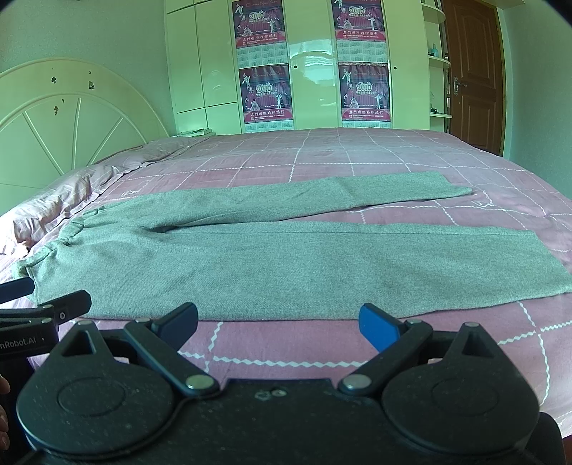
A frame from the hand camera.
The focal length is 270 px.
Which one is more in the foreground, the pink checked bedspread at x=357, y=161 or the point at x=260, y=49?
the pink checked bedspread at x=357, y=161
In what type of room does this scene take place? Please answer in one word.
Bedroom
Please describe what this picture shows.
A grey-green piece of clothing or fabric lies spread out on a bed with a pinkish cover, with black gripper parts in the foreground and pale green cabinets bearing posters in the background.
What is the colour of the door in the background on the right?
The door is brown.
